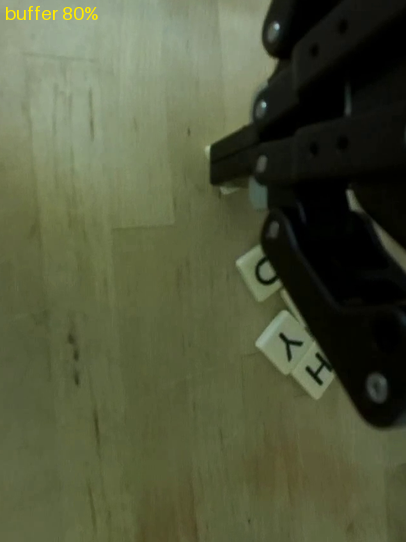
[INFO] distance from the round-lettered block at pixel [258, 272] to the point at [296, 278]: 66 mm
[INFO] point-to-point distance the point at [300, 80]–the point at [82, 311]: 97 mm
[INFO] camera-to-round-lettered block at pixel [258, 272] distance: 177 mm
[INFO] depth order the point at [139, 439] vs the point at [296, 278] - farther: the point at [139, 439]
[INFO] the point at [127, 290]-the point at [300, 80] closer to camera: the point at [300, 80]
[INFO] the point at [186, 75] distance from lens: 165 mm
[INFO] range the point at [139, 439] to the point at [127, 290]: 51 mm
